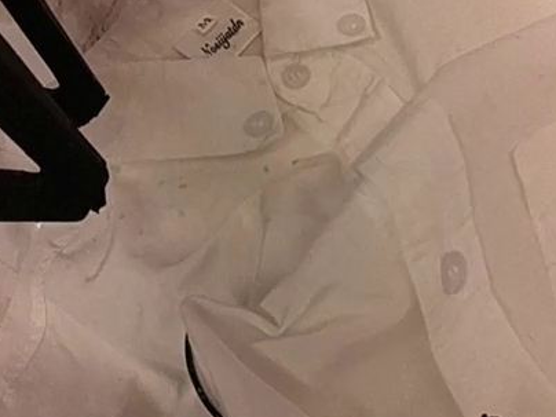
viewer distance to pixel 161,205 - 184 mm.
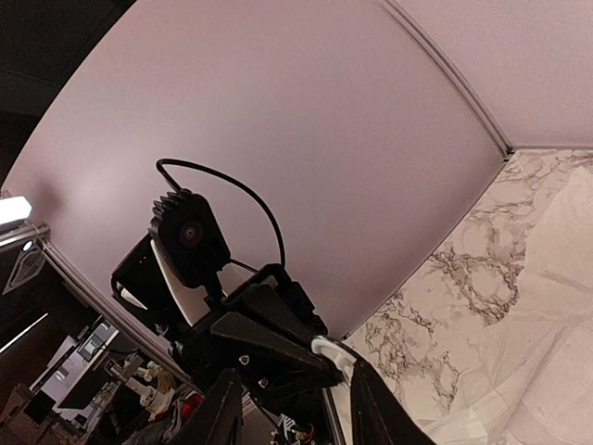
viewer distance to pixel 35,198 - 651 mm.
